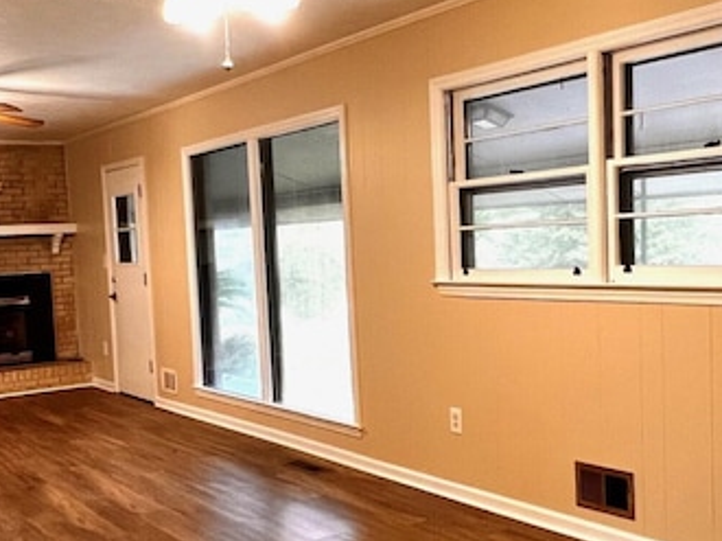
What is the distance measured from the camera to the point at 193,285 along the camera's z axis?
6232 millimetres

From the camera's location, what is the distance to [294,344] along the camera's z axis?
5399 millimetres

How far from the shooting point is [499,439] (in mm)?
3860

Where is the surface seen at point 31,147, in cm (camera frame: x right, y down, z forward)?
(-308, -114, 797)

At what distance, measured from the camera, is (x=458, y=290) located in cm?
403

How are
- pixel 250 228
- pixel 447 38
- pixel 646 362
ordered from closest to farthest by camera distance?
pixel 646 362, pixel 447 38, pixel 250 228

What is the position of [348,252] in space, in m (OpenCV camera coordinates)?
(-0.07, -0.09, 4.70)

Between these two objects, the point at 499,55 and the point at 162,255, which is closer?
the point at 499,55

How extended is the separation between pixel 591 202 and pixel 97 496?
286 centimetres

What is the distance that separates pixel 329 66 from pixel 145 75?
1260mm

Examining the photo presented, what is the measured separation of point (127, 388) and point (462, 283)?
4.28 meters

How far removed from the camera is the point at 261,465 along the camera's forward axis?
487 centimetres

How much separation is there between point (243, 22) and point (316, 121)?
2.80 feet

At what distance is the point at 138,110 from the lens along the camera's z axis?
6.55 meters

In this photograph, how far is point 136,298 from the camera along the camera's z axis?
7.08 metres

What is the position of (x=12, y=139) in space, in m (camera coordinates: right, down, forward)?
(-3.15, -1.18, 7.69)

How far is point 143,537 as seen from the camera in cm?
371

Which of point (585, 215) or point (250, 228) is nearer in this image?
point (585, 215)

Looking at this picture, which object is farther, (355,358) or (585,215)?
(355,358)

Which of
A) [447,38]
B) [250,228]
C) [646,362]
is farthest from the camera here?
[250,228]

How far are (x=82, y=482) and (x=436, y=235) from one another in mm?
2377

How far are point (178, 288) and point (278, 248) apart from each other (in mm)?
1299

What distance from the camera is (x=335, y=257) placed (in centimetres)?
496
